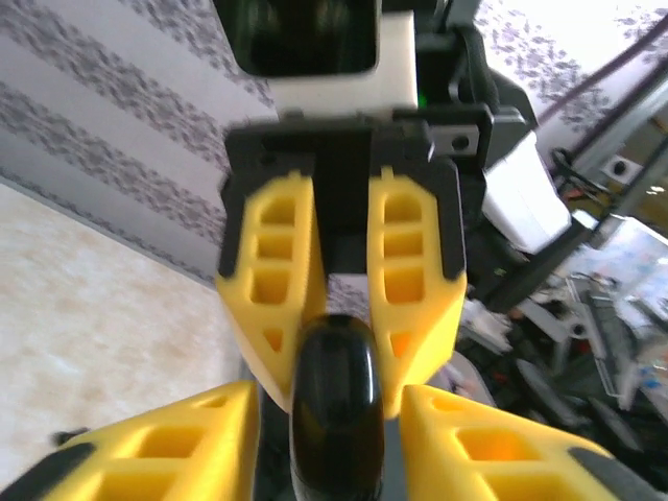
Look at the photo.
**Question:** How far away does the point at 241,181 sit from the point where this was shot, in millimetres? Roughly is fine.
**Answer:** That's 131mm.

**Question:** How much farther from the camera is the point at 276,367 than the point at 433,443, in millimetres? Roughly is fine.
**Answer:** Looks like 33mm.

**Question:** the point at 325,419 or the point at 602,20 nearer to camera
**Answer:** It looks like the point at 325,419 is nearer.

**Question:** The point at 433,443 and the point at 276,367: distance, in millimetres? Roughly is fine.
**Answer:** Close to 45mm.

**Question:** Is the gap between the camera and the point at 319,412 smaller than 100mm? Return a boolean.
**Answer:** True

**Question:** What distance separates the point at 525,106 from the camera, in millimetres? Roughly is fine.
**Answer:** Close to 241mm.

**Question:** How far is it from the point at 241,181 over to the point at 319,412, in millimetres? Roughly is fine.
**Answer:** I'd say 78mm.

